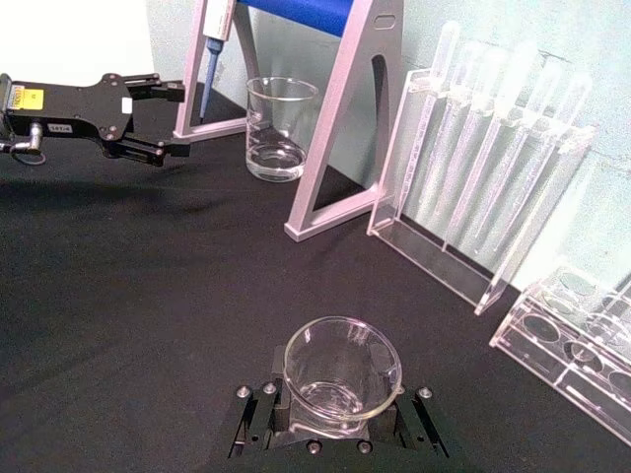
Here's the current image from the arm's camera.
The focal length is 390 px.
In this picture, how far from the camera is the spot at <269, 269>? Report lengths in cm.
That's 39.4 cm.
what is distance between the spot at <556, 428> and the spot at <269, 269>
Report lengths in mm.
My estimate is 275 mm.
